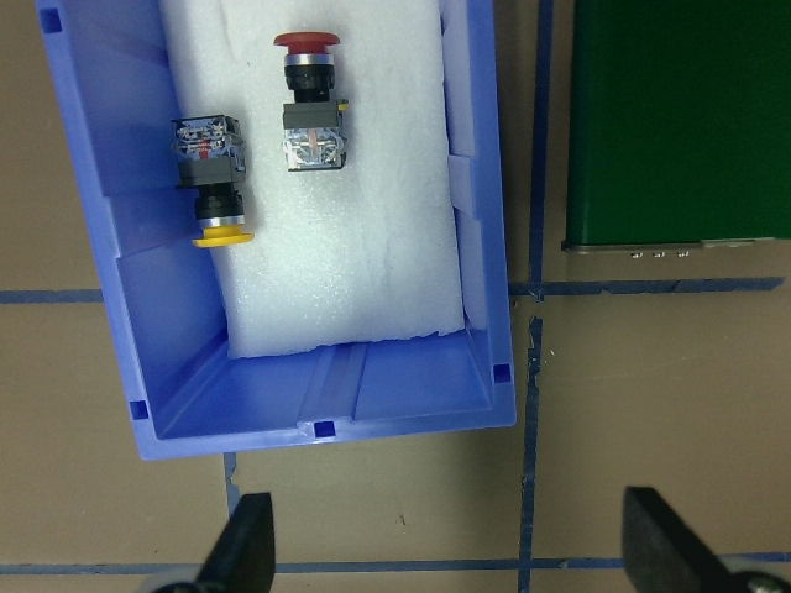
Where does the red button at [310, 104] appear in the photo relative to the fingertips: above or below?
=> above
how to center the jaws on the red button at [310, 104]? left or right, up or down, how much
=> 6.5 centimeters left / 15.3 centimeters up
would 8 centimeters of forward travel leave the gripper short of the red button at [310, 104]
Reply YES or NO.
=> YES
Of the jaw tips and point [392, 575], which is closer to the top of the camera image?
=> the jaw tips
